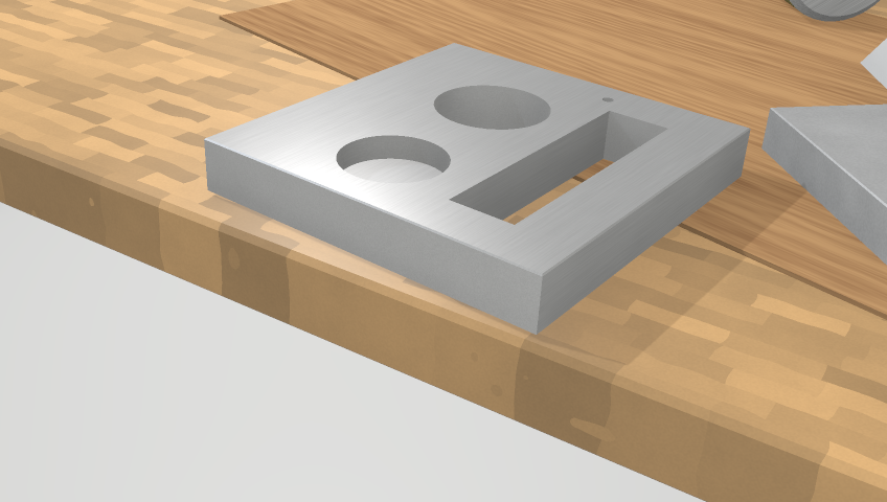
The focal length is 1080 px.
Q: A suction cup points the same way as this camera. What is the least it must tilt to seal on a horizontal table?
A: 61°
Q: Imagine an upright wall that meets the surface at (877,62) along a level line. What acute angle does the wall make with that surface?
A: 0°
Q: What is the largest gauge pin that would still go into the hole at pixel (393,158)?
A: 37mm
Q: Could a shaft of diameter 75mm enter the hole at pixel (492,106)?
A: no
